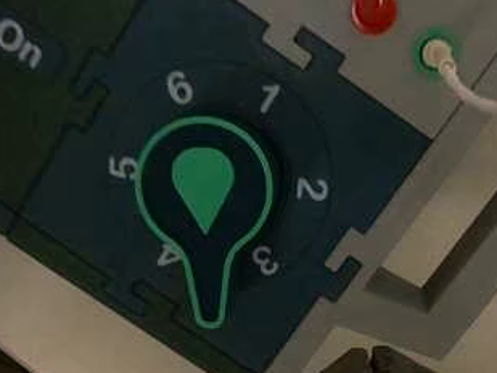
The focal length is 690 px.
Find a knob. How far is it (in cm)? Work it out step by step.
Position in the image: (205, 188)
Edges: (163, 241), (274, 183)
Span in pixels = sqrt((274 - 163)^2 + (241 - 183)^2) = 125 px
Real span ≈ 3.8 cm
Distance from the camera = focal length * real span / span in pixels = 690 * 3.8 / 125 = 21.0 cm
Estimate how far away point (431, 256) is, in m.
0.302
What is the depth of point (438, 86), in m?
0.211
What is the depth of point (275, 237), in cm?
22.6
